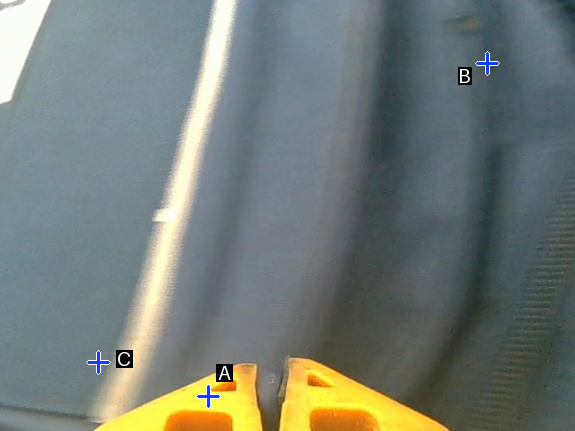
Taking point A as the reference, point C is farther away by seven centimetres.
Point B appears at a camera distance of fifteen centimetres.
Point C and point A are nine centimetres apart.
